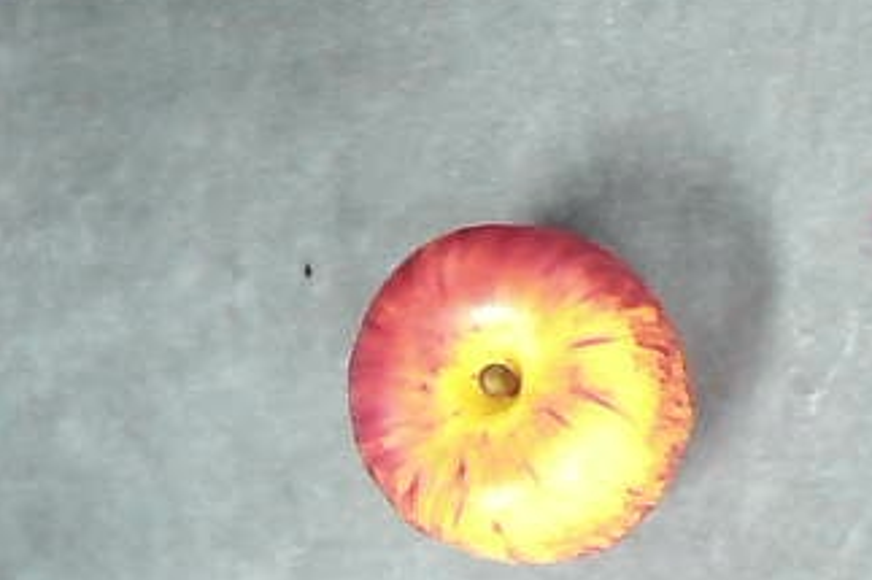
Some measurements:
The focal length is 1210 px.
Measure the width of the apple from the image. Use centimetres. Digits only. -> 7.3
